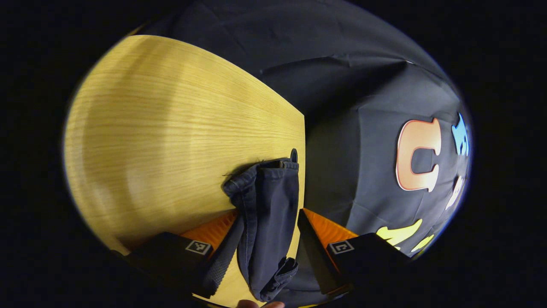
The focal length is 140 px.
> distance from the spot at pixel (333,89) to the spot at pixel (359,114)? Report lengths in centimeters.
12.8
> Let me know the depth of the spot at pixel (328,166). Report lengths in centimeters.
41.5
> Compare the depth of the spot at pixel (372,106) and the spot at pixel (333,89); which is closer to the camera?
spot at pixel (372,106)
